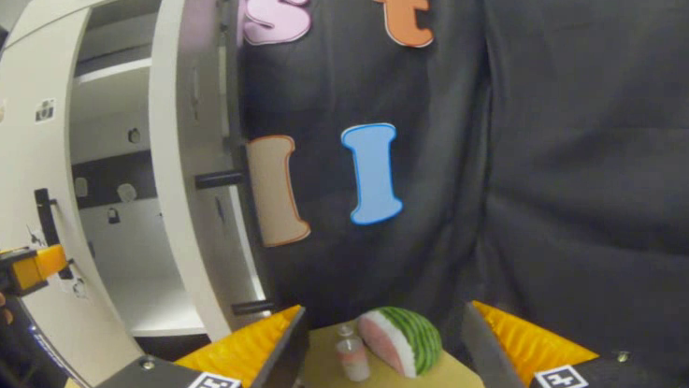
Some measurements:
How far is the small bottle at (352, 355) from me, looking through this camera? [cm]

The depth is 57.4 cm.

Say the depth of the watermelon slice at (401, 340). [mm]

Around 555 mm.

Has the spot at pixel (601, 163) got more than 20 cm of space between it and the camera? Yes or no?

yes

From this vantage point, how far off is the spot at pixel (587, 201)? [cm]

Maybe 50.5 cm.

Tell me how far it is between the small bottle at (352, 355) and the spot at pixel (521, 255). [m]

About 0.555 m apart.

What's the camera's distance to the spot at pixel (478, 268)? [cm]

92.0 cm or so.

